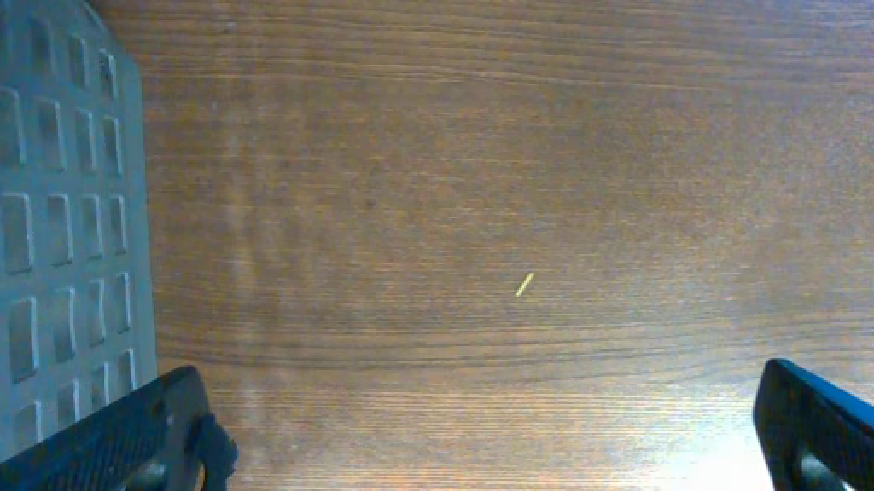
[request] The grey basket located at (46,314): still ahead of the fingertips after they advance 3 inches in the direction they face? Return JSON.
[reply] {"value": true}
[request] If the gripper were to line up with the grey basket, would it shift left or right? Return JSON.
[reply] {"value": "left"}
